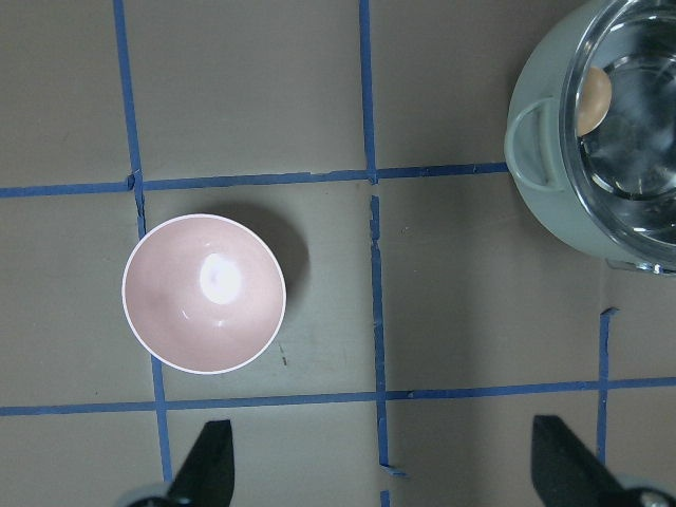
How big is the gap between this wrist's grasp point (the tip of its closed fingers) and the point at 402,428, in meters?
0.397

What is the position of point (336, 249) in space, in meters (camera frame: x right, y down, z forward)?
(-0.006, -0.003, 0.503)

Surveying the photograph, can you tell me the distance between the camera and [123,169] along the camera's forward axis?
0.492 metres

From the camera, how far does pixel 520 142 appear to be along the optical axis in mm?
390

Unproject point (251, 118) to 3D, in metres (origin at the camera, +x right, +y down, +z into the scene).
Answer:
(-0.090, -0.133, 0.484)

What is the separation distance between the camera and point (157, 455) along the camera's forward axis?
53.6 cm

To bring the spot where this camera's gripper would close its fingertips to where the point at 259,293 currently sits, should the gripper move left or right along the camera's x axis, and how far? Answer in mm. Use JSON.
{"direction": "left", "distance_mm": 97}

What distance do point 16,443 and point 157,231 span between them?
309 mm

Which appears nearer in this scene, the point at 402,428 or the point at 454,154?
the point at 454,154

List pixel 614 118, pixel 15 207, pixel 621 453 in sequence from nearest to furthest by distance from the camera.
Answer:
pixel 614 118, pixel 15 207, pixel 621 453

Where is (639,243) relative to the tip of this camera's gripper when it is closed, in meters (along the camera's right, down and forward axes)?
(0.215, -0.065, 0.211)

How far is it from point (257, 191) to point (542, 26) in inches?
12.64

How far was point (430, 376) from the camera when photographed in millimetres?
523

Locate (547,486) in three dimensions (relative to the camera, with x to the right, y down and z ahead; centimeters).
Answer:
(5.7, 6.5, 13.5)

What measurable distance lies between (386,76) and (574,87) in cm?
18.3

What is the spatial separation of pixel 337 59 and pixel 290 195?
5.52 inches

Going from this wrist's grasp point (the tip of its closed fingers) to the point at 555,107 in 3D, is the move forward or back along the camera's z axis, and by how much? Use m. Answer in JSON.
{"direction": "forward", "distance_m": 0.202}

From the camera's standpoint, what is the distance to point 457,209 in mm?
497

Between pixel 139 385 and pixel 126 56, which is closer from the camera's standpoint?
pixel 126 56

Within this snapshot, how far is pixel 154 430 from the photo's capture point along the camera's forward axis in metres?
0.532

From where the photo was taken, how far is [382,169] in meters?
0.491

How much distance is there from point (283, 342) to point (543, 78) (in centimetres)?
34.8

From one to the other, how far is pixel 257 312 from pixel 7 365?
279 millimetres

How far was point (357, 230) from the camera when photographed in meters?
0.500

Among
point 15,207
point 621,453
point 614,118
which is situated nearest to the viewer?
point 614,118

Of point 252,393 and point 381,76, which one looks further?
point 252,393

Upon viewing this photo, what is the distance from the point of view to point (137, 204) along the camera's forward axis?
0.497 m
